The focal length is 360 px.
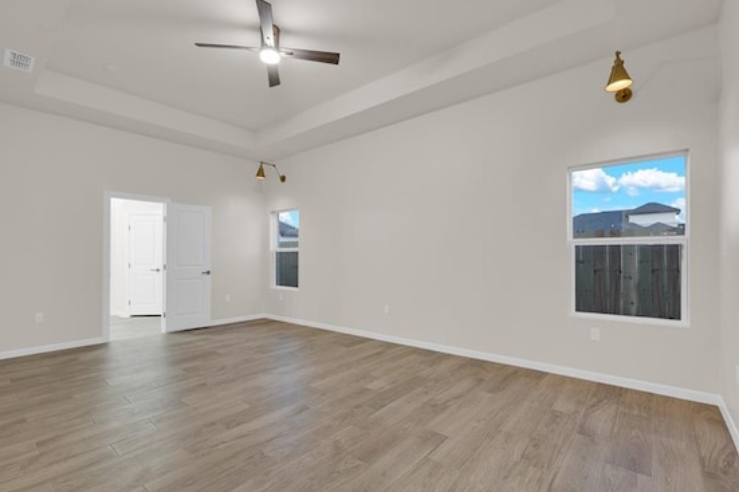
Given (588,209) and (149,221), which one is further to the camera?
(149,221)

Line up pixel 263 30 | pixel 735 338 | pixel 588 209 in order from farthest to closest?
pixel 588 209
pixel 263 30
pixel 735 338

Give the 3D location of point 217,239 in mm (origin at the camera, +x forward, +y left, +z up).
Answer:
(6323, 2724, 113)

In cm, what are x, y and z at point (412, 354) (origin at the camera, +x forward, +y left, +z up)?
(438, -51, -132)

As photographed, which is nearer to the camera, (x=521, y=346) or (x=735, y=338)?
(x=735, y=338)

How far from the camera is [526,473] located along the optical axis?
2006mm

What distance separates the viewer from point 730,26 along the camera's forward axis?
8.61ft

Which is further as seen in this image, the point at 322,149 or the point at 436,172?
the point at 322,149

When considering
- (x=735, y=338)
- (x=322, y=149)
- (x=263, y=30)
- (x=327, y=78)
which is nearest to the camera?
(x=735, y=338)

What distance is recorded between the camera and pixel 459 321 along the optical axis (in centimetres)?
437

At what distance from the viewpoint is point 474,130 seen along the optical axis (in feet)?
14.2

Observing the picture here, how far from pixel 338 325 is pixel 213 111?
12.3 ft

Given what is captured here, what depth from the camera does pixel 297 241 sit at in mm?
6536

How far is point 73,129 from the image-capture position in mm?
4652

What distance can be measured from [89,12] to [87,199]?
8.49ft

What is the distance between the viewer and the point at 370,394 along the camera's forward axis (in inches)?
121

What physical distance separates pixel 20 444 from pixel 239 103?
439 cm

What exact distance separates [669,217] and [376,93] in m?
3.25

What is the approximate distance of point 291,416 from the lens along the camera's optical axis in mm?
2638

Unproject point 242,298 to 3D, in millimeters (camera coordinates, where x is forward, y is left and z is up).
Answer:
(6640, 2411, -989)

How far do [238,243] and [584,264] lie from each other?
214 inches

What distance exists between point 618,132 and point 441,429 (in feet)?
10.0

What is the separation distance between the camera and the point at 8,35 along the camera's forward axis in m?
2.91
